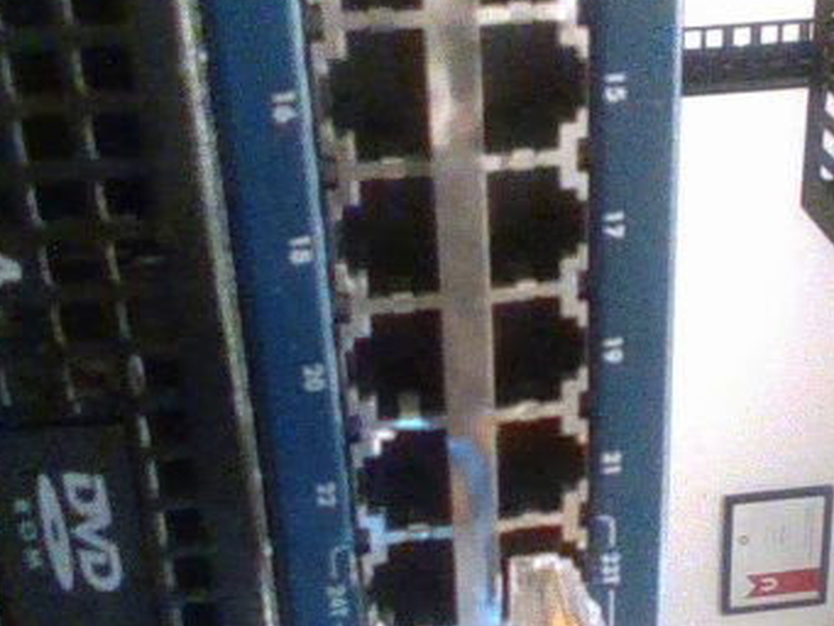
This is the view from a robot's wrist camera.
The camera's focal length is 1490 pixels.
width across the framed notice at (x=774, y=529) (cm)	25.8
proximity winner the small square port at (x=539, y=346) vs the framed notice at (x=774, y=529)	small square port
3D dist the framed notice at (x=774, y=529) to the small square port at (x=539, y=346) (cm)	335.8
